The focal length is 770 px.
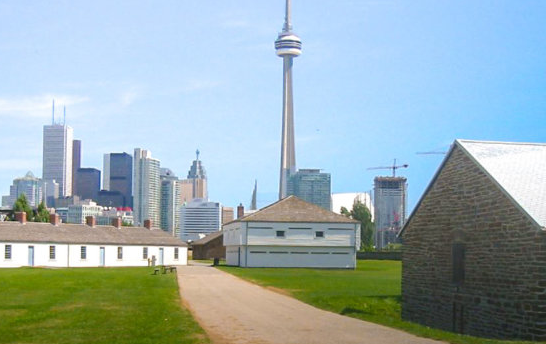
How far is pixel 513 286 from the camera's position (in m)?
19.8

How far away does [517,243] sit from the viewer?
1981cm

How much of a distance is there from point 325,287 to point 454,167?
54.8 ft

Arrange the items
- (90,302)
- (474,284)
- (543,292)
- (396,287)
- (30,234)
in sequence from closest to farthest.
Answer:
(543,292), (474,284), (90,302), (396,287), (30,234)

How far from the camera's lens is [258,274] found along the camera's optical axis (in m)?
54.7

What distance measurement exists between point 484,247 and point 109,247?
63210mm

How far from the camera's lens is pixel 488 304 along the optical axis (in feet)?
69.7

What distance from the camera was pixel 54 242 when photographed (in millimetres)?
73989

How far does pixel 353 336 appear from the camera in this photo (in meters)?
17.3

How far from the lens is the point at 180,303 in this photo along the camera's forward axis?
26.8 meters

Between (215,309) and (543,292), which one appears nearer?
(543,292)

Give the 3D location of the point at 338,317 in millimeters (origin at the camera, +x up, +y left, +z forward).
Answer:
(-4214, -1898, 22213)

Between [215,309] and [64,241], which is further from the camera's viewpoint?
[64,241]

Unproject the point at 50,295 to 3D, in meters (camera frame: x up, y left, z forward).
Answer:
(-4.82, 8.64, 30.69)

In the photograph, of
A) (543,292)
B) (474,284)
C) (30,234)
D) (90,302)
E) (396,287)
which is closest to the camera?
(543,292)

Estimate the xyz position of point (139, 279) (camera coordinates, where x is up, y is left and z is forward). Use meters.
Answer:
(-6.33, 7.82, 45.96)

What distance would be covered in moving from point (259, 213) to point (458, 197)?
158ft

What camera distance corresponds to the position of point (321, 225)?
233 feet

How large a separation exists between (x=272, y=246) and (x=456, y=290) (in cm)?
4710

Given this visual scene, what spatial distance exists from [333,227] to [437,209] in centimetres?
4572

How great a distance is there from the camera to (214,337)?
55.8 ft

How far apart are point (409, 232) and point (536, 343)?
38.8ft

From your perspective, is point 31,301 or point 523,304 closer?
point 523,304
